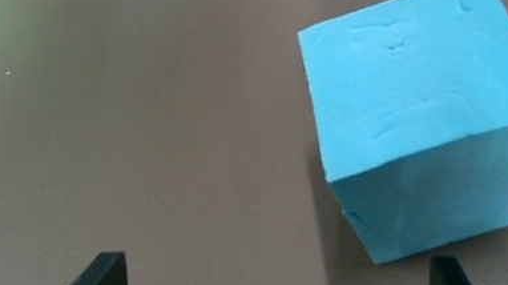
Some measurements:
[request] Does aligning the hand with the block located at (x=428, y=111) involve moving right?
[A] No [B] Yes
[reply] B
